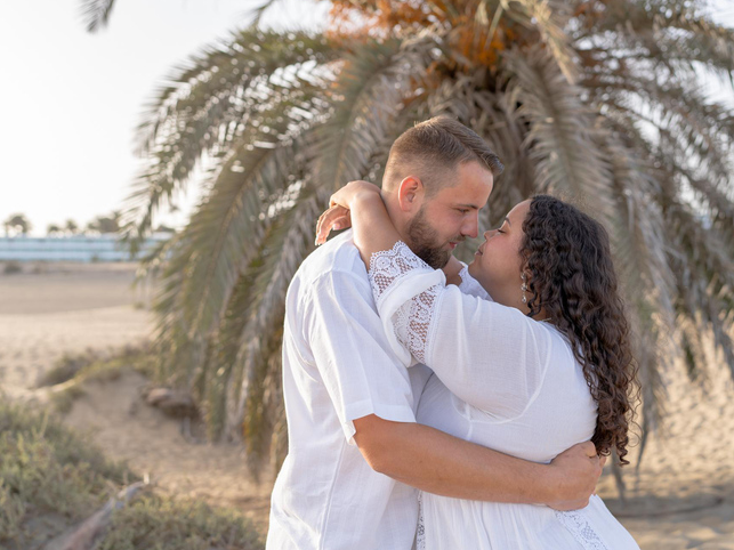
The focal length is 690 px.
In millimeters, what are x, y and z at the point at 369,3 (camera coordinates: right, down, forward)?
(17, -2186, 5583)

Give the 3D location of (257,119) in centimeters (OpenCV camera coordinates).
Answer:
(-86, -123, 542)

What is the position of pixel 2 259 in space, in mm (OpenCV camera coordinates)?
(-39131, -1656, 72843)

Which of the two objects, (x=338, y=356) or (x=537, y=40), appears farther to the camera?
(x=537, y=40)

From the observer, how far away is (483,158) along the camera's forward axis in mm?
1854

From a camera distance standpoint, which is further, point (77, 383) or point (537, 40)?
point (77, 383)

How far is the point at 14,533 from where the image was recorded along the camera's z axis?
3739mm

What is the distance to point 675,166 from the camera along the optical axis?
6290 mm

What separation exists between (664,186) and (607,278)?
4936mm

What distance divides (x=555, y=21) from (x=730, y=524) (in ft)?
15.3

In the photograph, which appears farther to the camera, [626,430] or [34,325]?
[34,325]

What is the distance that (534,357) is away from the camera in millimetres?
1584

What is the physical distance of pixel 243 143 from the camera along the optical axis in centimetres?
530

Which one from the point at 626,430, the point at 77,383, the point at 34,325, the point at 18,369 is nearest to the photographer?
the point at 626,430

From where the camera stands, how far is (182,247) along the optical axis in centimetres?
542

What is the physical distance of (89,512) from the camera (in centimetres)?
415

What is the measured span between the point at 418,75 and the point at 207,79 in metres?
1.66

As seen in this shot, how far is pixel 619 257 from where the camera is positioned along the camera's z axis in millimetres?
4718

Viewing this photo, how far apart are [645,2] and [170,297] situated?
14.5 feet

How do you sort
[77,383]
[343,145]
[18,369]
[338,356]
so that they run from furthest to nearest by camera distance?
[18,369]
[77,383]
[343,145]
[338,356]

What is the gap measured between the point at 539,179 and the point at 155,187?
291 cm

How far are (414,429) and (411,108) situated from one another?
4.21 metres

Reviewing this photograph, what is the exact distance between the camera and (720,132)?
5951mm
